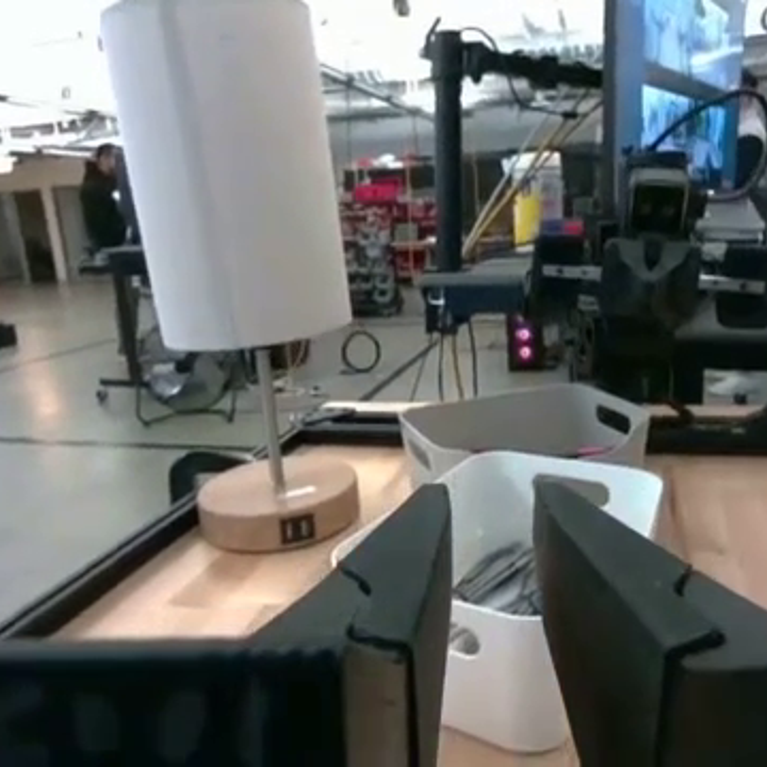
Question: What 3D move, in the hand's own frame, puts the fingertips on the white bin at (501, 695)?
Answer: Move the gripper 0.023 m right, 0.191 m down and 0.160 m forward.

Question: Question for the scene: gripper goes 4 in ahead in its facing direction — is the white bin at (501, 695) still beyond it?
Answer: Yes.

